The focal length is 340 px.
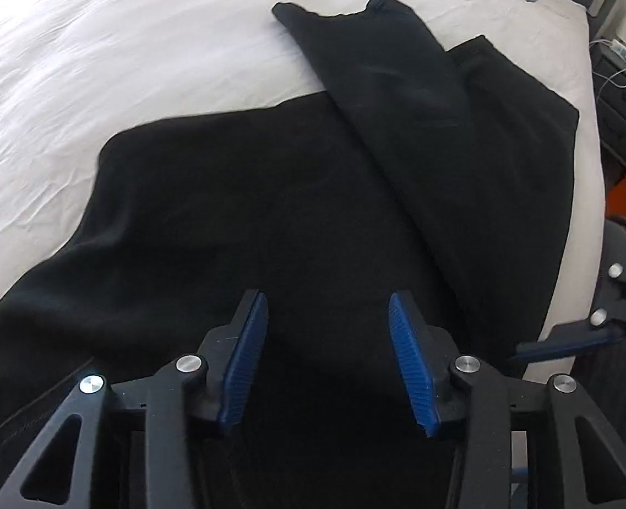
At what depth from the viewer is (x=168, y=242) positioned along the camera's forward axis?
0.660ft

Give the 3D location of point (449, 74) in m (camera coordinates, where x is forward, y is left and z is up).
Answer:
(0.293, -0.140, 0.182)

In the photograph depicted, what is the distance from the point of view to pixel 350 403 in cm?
18.4

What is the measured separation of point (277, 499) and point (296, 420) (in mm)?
51

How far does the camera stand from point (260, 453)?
0.17 meters

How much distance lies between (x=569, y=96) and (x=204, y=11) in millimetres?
620

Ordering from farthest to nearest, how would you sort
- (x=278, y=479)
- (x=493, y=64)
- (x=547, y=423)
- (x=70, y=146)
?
(x=493, y=64), (x=70, y=146), (x=278, y=479), (x=547, y=423)

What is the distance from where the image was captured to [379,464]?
169 millimetres

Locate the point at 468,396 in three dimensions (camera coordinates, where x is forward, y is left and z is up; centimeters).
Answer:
(6.7, -3.4, -3.3)

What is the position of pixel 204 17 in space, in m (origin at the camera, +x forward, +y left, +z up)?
(0.361, 0.154, 0.314)

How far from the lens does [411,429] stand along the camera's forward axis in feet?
0.59

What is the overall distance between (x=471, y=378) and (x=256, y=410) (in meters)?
0.14

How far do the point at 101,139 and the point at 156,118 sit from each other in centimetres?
5.5

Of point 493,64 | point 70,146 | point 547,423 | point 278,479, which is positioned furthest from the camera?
point 493,64

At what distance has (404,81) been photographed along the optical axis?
279 mm

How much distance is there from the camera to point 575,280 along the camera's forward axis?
0.759ft

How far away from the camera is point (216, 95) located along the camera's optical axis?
287mm

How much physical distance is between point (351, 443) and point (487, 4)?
92.5 cm

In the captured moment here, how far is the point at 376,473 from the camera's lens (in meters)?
0.17

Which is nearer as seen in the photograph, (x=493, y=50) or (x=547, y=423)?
(x=547, y=423)

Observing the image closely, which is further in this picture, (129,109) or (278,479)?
(129,109)

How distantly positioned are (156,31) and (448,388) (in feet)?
1.56
